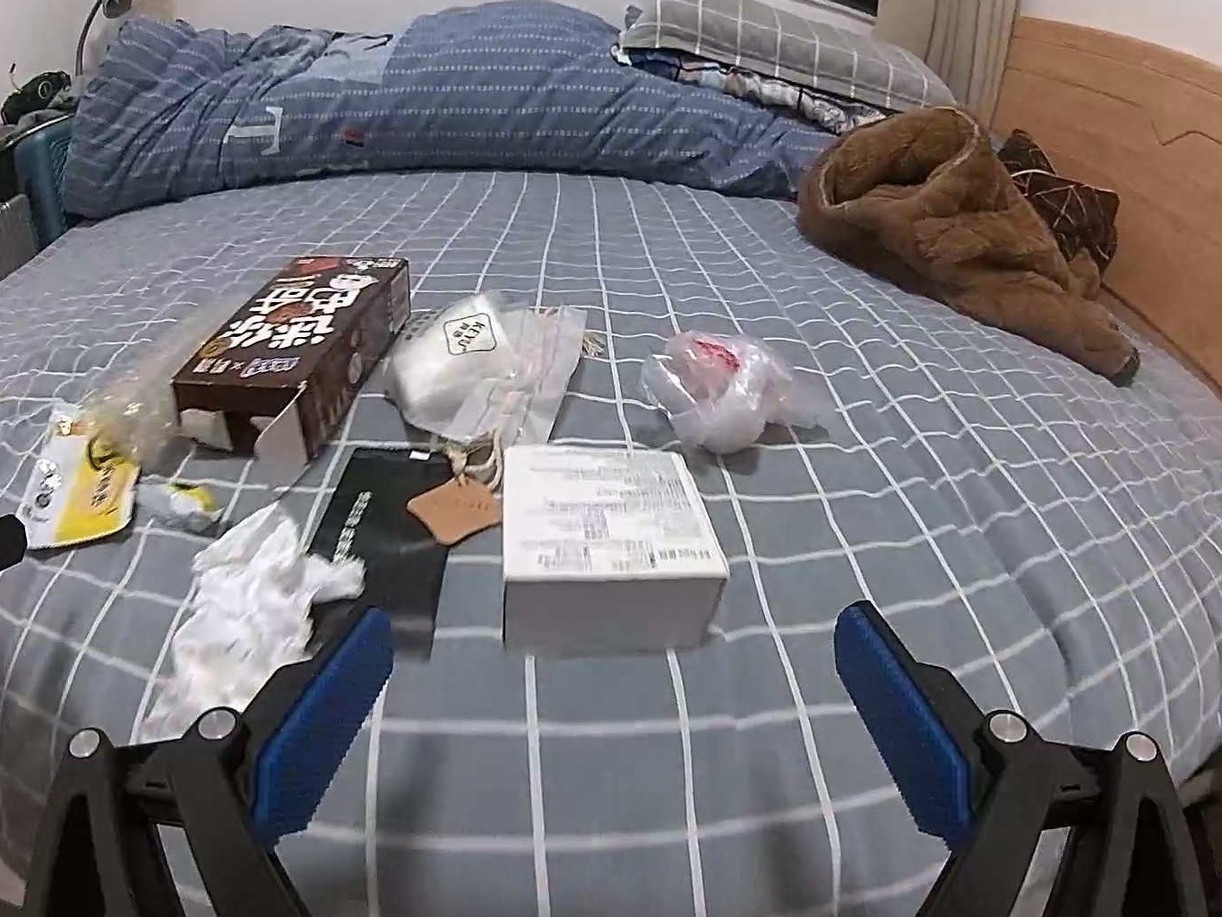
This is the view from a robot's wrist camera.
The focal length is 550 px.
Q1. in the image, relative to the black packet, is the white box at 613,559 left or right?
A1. Right.

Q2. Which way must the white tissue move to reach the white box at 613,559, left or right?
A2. Right.

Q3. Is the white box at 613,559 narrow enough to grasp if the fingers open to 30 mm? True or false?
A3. False.

